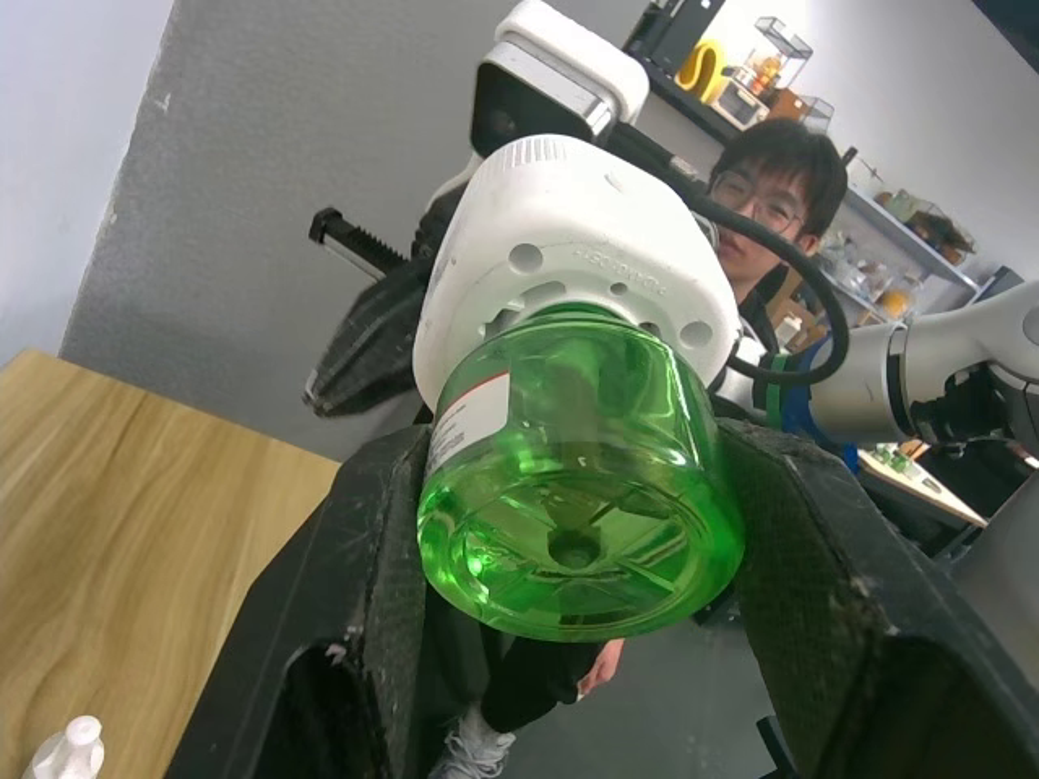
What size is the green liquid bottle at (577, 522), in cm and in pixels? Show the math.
Physical size ≈ 5.0 cm
Opposite edges: (523, 323), (608, 637)
Size in pixels = sqrt((608 - 523)^2 + (637 - 323)^2) = 325 px
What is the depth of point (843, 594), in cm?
6.1
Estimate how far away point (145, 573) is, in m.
0.38
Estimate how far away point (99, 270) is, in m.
0.67
